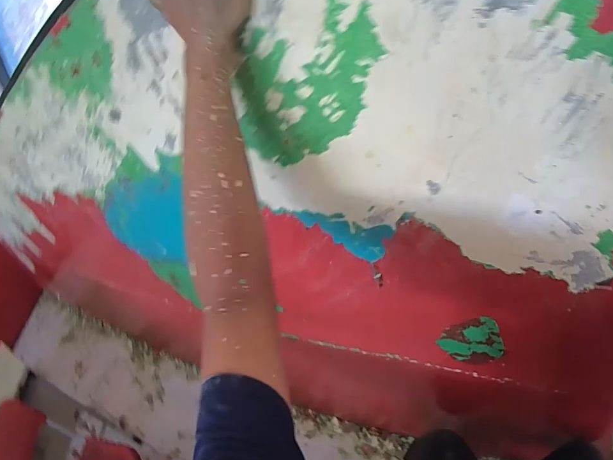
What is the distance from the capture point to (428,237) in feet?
1.331

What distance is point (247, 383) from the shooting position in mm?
282

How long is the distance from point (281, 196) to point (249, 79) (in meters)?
0.159

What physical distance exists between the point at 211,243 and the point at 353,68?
18.7cm

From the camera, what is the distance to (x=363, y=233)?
18.01 inches

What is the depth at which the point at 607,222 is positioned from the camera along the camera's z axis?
0.881 feet

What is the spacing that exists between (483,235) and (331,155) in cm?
17.3

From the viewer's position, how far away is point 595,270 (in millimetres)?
311

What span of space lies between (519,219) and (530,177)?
0.170 feet

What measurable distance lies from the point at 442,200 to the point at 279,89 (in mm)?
190

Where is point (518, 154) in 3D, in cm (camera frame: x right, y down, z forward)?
(16.8, -6.7, 28.4)

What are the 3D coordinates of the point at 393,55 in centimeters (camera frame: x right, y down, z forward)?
(5.8, -13.8, 28.1)

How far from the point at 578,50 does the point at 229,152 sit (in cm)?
28.1

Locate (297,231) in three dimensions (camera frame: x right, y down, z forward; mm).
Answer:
(-11, 2, 514)

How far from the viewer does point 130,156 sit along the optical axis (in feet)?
1.938

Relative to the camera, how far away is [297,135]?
392 millimetres

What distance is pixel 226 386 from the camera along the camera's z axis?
0.917 ft

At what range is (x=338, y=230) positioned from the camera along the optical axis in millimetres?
474
